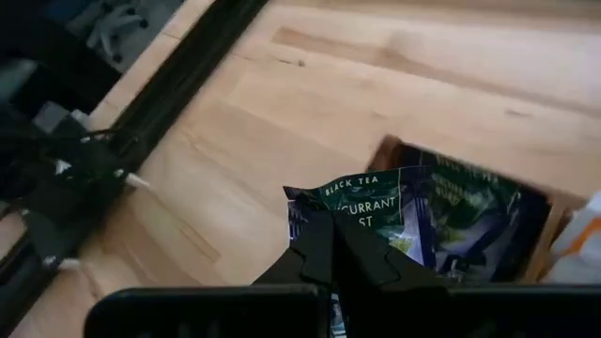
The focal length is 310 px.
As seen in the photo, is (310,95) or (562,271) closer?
(562,271)

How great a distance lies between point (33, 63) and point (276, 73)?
1.469 ft

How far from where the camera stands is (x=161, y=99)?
35.9cm

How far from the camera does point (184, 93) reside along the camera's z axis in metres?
0.356

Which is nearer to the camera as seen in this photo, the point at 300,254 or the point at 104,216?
the point at 300,254

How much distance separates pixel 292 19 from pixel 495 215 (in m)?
0.305

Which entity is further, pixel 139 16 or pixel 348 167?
pixel 139 16

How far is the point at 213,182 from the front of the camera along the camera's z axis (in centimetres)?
29.1

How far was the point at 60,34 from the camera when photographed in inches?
20.31

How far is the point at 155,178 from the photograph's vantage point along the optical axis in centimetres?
32.8

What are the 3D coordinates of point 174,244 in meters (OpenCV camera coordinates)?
(-0.119, 0.068, 0.278)

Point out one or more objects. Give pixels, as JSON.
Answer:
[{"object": "dark green-and-black tea sachet", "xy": [362, 196]}]

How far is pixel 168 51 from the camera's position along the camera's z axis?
0.437 metres

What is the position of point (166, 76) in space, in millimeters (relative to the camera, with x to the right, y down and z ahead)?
(-168, -115, 372)

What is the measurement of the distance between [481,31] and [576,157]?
123 millimetres

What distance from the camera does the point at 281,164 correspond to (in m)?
0.267

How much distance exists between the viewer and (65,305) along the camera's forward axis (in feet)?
0.991

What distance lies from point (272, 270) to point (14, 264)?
43.0 cm
